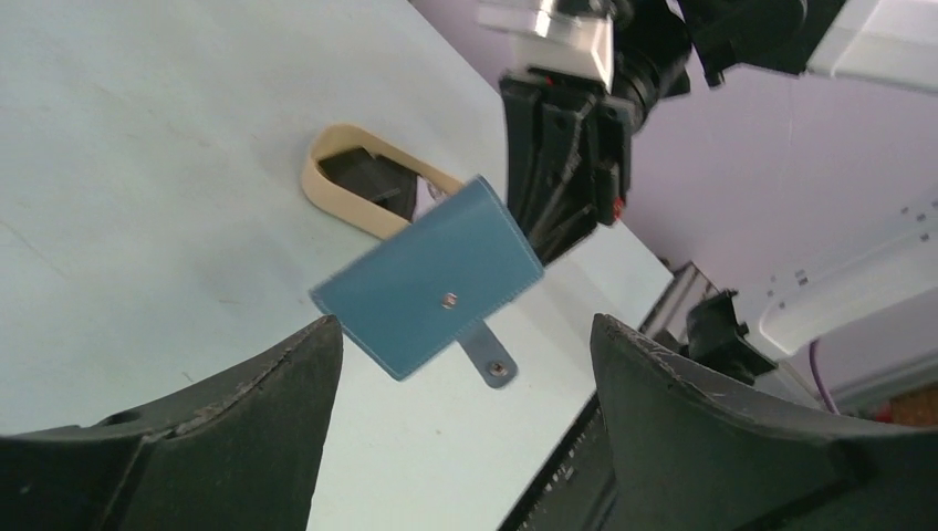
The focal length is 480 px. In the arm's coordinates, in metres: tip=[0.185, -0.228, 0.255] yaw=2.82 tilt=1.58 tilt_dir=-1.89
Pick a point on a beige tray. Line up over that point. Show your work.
Beige tray: pixel (343, 137)
Spot straight below the gripper: (292, 504)
Error right in the image ≈ -0.036 m, after correcting for the viewing angle (in raw pixels, the point is right of the landing spot)
Error up in the image ≈ 0.349 m
Image right, in the arm's axes = (cos(yaw), sin(yaw)) = (cos(2.82), sin(2.82)) = (-0.949, 0.316)
Image up, in the arm's axes = (-sin(yaw), cos(yaw)) = (-0.316, -0.949)
Move = error right · image right + error up · image up = -0.036 · (-0.949, 0.316) + 0.349 · (-0.316, -0.949) = (-0.076, -0.343) m
New position = tip + move = (0.185, -0.228) + (-0.076, -0.343) = (0.109, -0.571) m
Length of the move = √((-0.076)² + (-0.343)²) = 0.351 m
Lined up before moving (within 0.02 m)? 0.351 ≥ 0.02, so no
